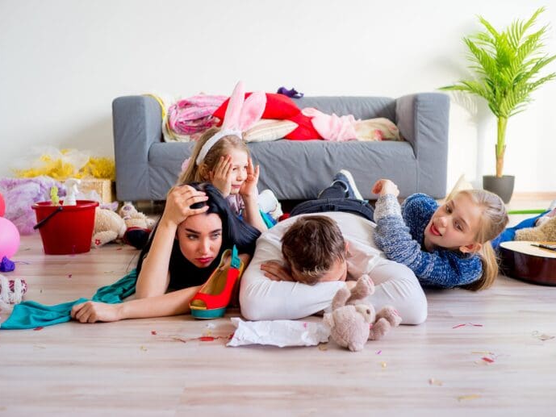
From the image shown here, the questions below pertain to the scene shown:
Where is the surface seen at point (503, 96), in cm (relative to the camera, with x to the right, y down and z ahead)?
(162, -81, 368)

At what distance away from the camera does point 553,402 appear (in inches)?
35.2

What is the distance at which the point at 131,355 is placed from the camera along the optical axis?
1.09m

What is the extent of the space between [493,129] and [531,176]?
499mm

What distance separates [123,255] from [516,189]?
323 centimetres

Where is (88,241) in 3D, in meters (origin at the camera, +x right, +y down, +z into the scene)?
(-0.81, 0.14, 2.15)

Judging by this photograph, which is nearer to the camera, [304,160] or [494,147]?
[304,160]

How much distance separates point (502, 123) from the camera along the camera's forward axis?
3.72 metres

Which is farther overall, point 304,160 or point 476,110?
point 476,110

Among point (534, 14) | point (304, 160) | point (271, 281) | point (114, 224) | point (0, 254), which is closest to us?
point (271, 281)

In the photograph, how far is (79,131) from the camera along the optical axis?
12.6 ft

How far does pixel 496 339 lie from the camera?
3.92 ft

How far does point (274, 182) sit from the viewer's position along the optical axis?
123 inches

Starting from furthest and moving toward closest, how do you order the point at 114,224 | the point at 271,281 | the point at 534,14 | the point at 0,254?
the point at 534,14 > the point at 114,224 > the point at 0,254 > the point at 271,281

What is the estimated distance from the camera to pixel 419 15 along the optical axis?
3885mm

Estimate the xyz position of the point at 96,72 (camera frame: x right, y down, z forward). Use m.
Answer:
(-1.37, -1.03, 3.80)

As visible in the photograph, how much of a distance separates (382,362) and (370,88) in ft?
10.5

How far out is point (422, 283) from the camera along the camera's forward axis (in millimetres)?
1590

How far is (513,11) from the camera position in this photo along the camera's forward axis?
154 inches

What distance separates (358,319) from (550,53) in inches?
147

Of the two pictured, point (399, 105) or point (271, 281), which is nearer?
point (271, 281)

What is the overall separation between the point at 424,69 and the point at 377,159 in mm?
1221

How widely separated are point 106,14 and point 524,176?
11.3 ft
